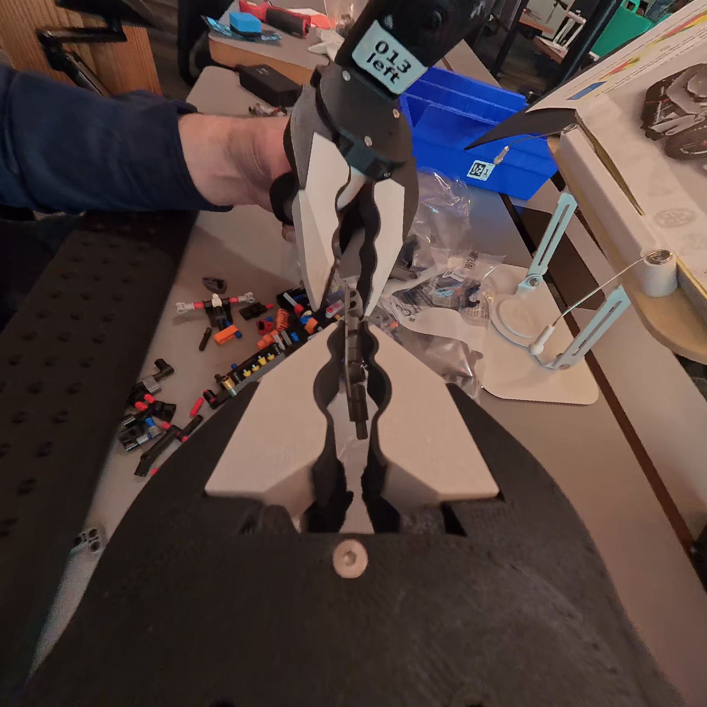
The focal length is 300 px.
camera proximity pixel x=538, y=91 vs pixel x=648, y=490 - pixel x=648, y=490
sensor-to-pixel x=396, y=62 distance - 18 cm
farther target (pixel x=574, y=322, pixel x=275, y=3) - pixel x=275, y=3
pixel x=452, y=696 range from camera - 4 cm
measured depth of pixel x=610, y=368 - 39 cm
